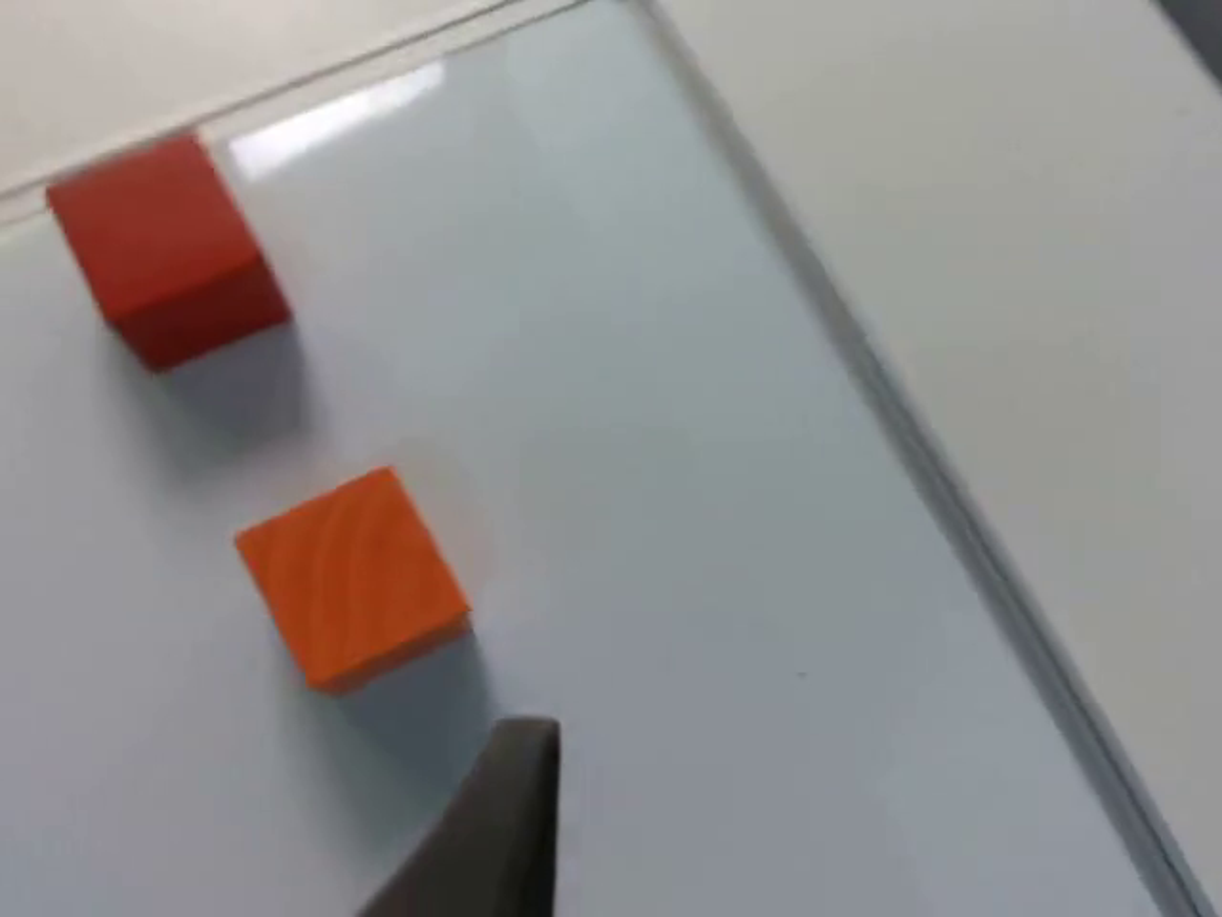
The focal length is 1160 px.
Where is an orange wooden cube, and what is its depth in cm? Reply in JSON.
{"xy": [358, 587], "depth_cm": 31.8}
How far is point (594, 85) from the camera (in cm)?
43.3
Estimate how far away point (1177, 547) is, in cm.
42.4
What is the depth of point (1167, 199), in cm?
45.9
